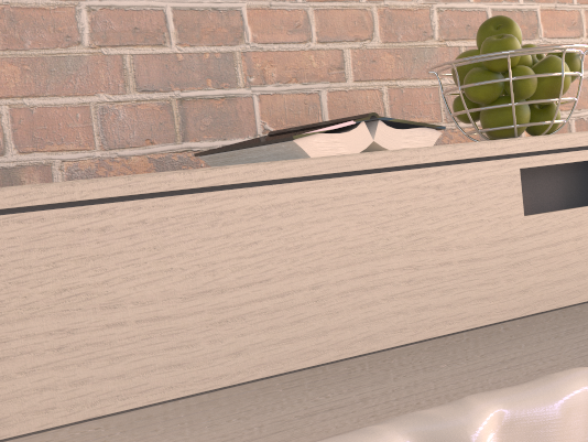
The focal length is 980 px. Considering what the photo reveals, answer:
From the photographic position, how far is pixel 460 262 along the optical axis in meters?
0.83

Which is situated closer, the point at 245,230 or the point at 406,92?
the point at 245,230

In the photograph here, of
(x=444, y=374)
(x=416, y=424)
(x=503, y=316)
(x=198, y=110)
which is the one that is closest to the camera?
(x=416, y=424)

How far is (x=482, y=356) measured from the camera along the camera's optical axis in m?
1.03

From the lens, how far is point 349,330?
770mm

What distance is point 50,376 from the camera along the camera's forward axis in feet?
2.11

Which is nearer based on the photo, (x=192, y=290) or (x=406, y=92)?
(x=192, y=290)

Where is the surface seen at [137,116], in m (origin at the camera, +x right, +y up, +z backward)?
(-0.19, 0.12, -1.17)

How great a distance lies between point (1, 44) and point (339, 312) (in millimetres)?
550

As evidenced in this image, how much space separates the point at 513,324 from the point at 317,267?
38cm

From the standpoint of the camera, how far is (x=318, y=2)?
1.32 m

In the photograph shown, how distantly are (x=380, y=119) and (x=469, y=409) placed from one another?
1.40ft

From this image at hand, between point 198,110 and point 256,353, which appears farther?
point 198,110

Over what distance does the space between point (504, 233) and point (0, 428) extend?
0.46 m

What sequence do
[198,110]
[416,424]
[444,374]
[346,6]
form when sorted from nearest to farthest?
[416,424]
[444,374]
[198,110]
[346,6]

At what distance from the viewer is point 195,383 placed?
0.70m

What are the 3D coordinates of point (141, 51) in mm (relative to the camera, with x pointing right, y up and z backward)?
(-180, 200, -1180)

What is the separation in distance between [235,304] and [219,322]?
2 centimetres

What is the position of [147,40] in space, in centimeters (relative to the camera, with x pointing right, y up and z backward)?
(-17, 21, -118)

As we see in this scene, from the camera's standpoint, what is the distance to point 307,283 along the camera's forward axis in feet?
2.46

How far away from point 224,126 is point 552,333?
474mm

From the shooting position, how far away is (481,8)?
1.47 metres

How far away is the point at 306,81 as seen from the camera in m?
1.30
